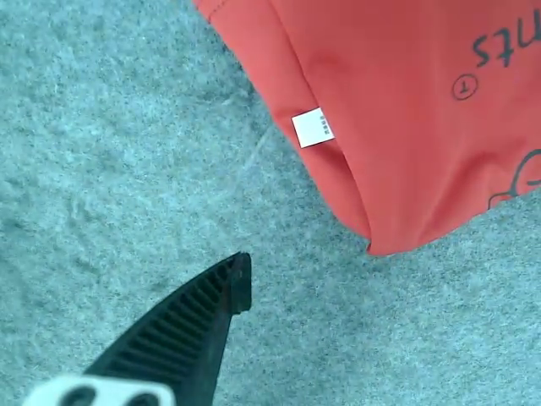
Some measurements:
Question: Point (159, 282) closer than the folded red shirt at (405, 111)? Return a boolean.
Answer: false

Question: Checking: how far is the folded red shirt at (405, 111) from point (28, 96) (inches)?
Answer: around 7in

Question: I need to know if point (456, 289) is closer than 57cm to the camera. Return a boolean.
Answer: true

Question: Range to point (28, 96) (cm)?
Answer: around 19cm

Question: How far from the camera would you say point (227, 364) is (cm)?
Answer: around 25cm

